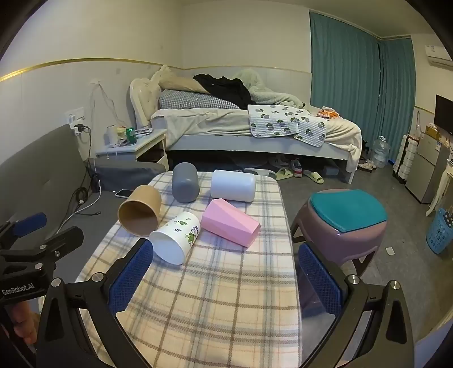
**If you number the objects in this photo along a horizontal line so that the brown cup located at (140, 211) gets a smaller number than the pink faceted cup located at (231, 222), do you start counting from the left or right?**
Left

**Which side, left or right, should the arm veer to deliberately nudge the brown cup located at (140, 211)?**
Left

